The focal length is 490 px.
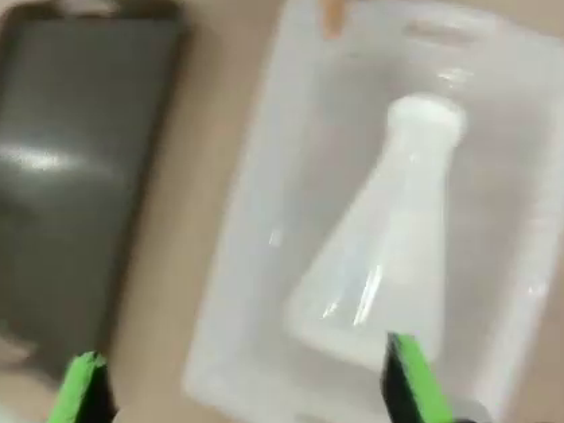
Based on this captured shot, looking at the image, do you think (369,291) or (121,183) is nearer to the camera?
(369,291)

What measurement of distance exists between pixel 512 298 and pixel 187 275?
0.267 m

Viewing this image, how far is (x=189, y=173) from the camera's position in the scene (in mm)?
424

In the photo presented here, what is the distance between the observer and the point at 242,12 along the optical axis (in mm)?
417

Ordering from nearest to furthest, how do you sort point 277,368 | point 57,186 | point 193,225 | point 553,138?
point 553,138, point 277,368, point 193,225, point 57,186

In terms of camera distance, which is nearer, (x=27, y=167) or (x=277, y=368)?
(x=277, y=368)

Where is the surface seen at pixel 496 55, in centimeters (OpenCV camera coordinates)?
(14.7, -10.7, 30.3)

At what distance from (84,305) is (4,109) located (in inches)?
10.28

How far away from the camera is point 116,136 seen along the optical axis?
17.62 inches

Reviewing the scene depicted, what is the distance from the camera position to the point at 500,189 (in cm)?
33.9

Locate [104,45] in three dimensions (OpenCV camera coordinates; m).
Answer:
(-0.179, -0.174, 0.461)

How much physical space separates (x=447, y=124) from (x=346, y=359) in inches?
7.55

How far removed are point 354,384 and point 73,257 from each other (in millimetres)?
296

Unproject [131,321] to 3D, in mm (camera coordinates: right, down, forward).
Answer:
(-140, 102, 434)

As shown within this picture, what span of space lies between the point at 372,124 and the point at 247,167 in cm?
11.3

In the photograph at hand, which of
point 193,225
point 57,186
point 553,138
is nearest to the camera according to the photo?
point 553,138

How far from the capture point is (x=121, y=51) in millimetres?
454

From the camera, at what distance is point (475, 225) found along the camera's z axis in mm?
343

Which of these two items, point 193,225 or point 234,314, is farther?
point 193,225

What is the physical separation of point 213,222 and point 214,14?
194mm

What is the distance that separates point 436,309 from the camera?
1.144ft

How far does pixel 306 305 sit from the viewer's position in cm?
38.1

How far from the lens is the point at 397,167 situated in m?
0.356
